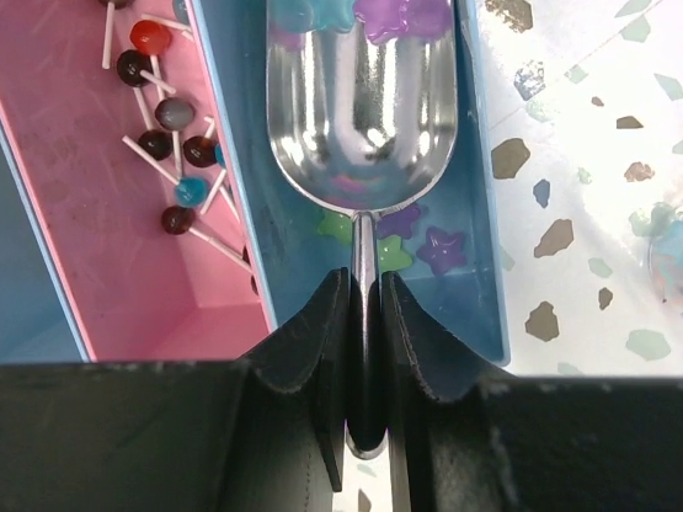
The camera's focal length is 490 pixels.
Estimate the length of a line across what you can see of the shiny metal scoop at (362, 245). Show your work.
True size ≈ 10.9 cm
Endpoints: (362, 25), (362, 454)
Size in pixels = 454 - 25 = 429 px
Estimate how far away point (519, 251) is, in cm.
21.1
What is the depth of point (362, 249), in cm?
13.9
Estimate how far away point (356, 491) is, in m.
0.27
